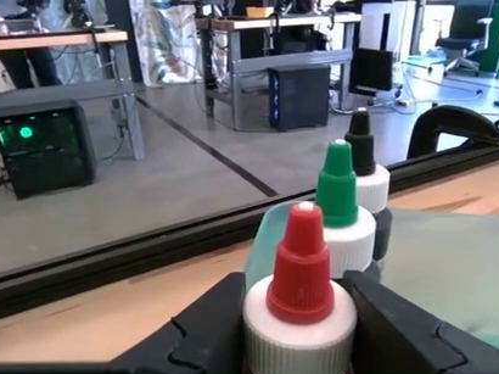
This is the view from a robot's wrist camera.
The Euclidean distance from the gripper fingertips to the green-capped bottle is 3.1 centimetres.
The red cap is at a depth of 7.9 centimetres.
